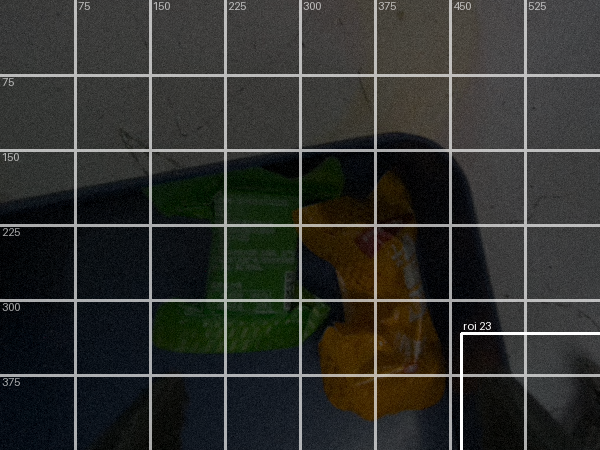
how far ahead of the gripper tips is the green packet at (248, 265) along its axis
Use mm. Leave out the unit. 53
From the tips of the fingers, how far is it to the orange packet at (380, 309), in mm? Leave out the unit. 59
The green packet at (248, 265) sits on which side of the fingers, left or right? left
